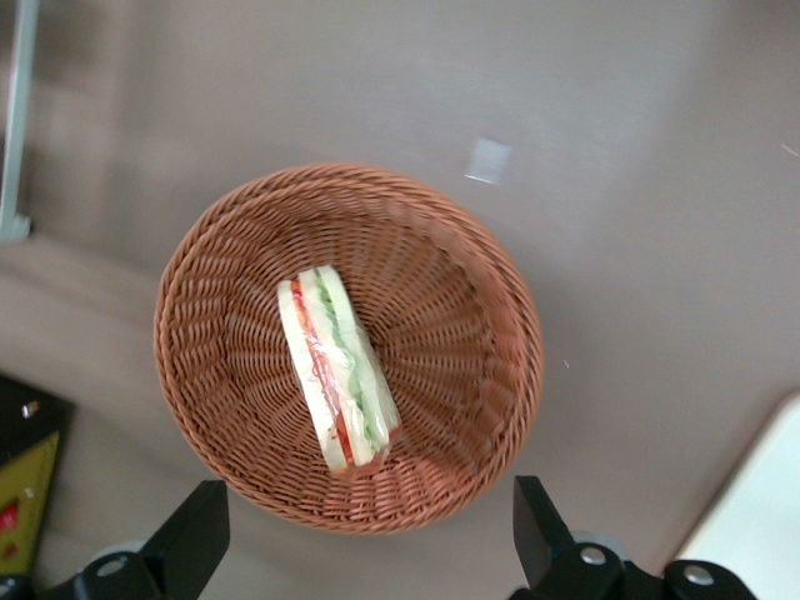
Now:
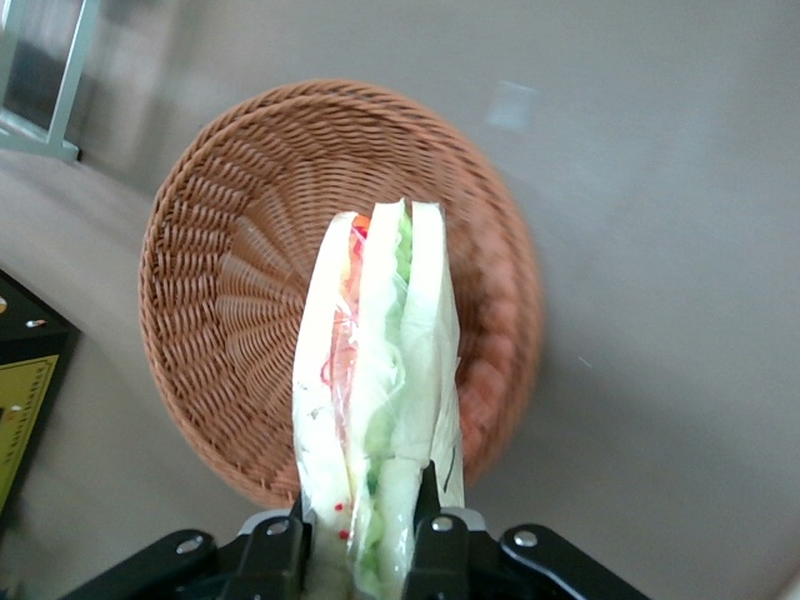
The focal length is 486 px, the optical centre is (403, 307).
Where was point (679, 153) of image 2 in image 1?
[627, 192]
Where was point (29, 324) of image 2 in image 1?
[25, 410]
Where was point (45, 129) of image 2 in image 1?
out of view
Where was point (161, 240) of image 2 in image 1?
[174, 320]
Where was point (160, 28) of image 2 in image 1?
[105, 89]
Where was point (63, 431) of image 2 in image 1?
[74, 497]
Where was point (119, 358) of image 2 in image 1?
[125, 420]
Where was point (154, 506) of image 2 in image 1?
hidden
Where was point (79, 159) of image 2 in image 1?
[32, 231]
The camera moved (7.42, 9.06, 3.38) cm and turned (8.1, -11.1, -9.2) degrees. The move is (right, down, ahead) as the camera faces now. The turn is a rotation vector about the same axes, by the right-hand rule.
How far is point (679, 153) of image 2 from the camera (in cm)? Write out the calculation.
Match in image 1: (627, 192)
Lens distortion: small
Corrected for the turn = (627, 192) rotated by (-8.1, 11.1, 9.2) degrees = (760, 302)
Shift in y = 302 - 153 = 149 px
Pixels from centre = 302 - 307 = -5 px
Depth = (focal length * move down - pixels from centre * move ahead) / shift = (486 * 9.06 - (-5) * 3.38) / 149 = (4403.16 - (-16.9)) / 149 = 4420.06 / 149 = 29.7 cm
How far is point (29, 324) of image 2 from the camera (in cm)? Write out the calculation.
Match in image 1: (25, 410)
Lens distortion: small
Corrected for the turn = (25, 410) rotated by (-8.1, 11.1, 9.2) degrees = (134, 417)
Shift in x = 134 - 29 = 105 px
Pixels from centre = 134 - 403 = -269 px
Depth = (focal length * move right - pixels from centre * move ahead) / shift = (486 * 7.42 - (-269) * 3.38) / 105 = (3606.12 - (-909.22)) / 105 = 4515.34 / 105 = 43.0 cm
